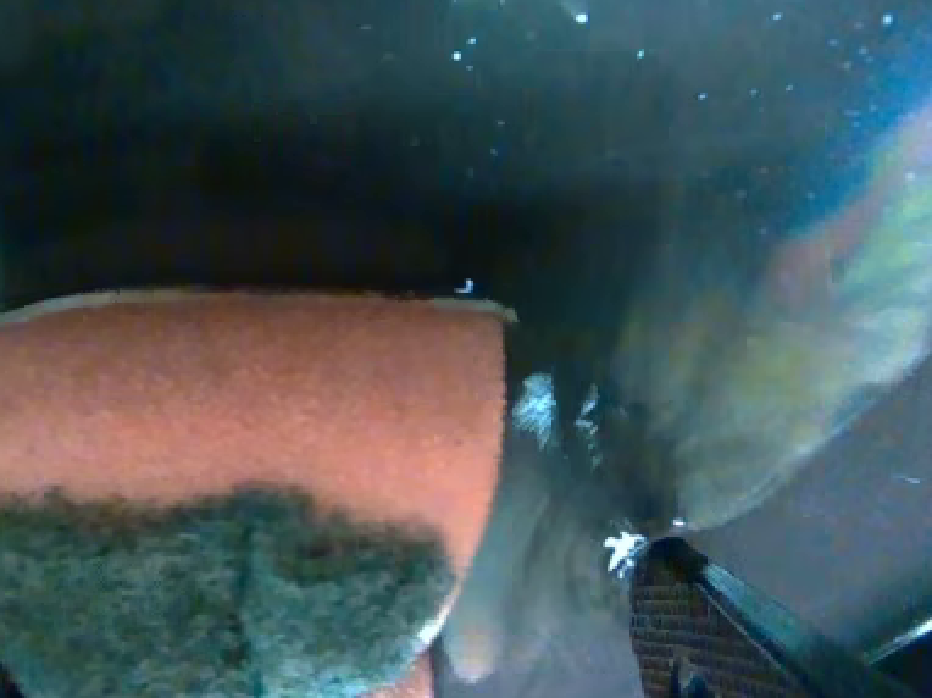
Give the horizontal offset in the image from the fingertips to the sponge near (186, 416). 0.5 inches to the left
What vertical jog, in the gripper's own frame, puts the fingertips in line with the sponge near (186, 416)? 1.4 inches up
